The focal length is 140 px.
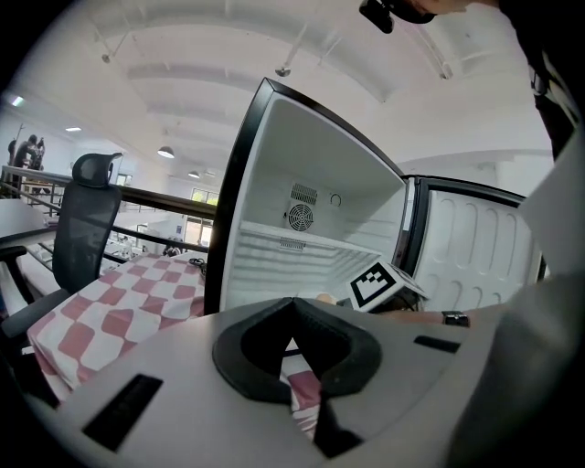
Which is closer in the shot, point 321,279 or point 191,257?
point 321,279

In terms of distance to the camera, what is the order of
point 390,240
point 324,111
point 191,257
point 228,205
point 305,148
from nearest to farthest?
point 228,205, point 324,111, point 305,148, point 390,240, point 191,257

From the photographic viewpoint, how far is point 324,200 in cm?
42.7

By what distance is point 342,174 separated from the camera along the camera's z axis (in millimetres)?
320

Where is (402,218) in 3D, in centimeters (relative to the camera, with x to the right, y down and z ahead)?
(27.1, -3.6, 28.8)

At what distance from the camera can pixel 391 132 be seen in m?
1.567

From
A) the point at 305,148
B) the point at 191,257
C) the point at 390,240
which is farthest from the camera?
the point at 191,257

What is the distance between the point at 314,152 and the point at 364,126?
9.586ft

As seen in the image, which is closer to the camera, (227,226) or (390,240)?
(227,226)

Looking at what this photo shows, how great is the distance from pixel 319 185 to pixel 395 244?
0.891 ft

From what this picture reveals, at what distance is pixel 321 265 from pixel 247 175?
0.391 meters

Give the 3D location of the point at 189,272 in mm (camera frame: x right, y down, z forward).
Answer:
(-396, 156, 447)

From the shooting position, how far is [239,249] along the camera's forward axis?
349 mm

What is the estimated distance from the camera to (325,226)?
44.0cm

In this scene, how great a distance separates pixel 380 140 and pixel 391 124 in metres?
0.319

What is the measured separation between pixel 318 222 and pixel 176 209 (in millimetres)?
639

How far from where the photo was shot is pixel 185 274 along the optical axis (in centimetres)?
42.3

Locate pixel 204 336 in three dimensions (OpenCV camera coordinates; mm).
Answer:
(-43, 51, 51)

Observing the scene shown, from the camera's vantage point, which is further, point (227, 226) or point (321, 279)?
point (321, 279)

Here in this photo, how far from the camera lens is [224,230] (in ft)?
0.478

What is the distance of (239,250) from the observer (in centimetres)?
34.9

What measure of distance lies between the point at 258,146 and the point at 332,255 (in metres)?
0.417

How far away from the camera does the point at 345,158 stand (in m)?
0.255
